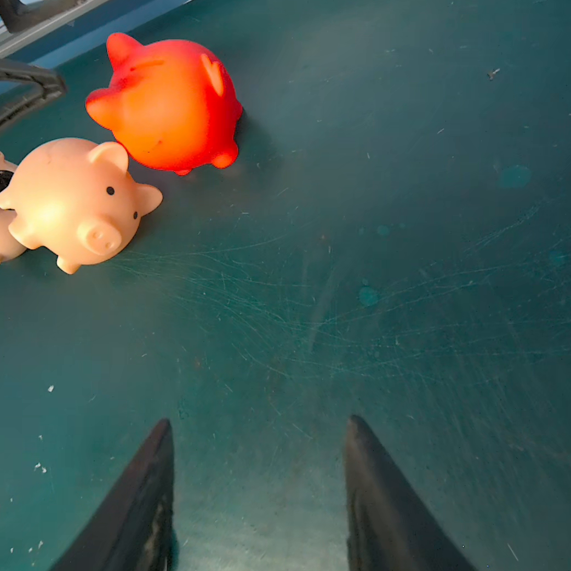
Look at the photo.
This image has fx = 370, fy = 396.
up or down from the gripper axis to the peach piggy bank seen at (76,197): down
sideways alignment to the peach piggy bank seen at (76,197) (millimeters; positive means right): -149
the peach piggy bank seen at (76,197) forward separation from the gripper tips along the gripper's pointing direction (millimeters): 230
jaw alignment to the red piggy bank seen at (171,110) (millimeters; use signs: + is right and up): [-67, 38]
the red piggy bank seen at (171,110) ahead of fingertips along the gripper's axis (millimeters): 253
